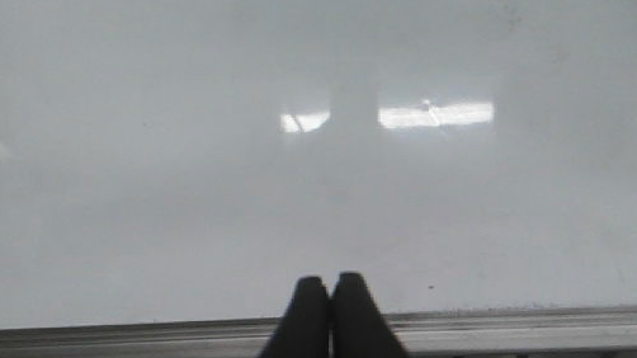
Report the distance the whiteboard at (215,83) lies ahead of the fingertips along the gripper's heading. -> 16.5cm
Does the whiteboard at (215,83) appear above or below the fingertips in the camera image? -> Above
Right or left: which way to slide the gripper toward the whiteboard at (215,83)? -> Left
